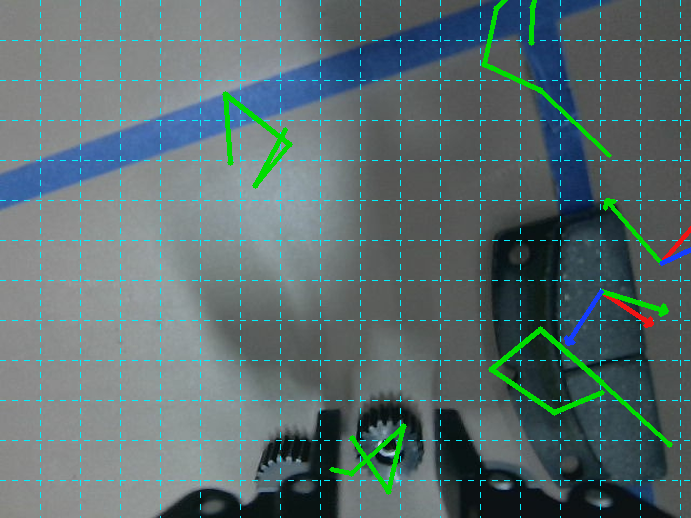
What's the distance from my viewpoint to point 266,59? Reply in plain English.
Point 266,59 sits 140 mm from the camera.
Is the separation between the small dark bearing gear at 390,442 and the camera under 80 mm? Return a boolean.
false
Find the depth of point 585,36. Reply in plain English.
The distance from the camera to point 585,36 is 134 mm.
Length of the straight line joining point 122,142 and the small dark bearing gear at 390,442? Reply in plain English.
Straight-line distance, point 122,142 to the small dark bearing gear at 390,442: 122 mm.
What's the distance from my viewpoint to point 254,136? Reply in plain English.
Seen from the camera, point 254,136 lies at a depth of 145 mm.
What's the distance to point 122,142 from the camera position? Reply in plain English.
From where the picture was taken, point 122,142 is about 147 mm away.
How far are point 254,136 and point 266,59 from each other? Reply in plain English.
The estimated distance from point 266,59 to point 254,136 is 21 mm.
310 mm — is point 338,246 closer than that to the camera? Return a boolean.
true
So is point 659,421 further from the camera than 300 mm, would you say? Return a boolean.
false
